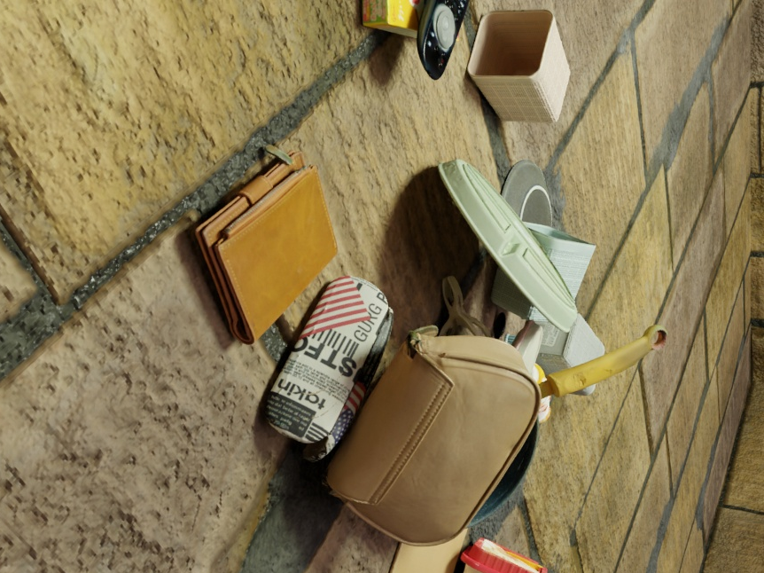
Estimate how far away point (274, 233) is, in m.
0.63
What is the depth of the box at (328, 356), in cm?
73.6
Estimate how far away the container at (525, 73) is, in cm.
96.6
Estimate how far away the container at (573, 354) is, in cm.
118.8
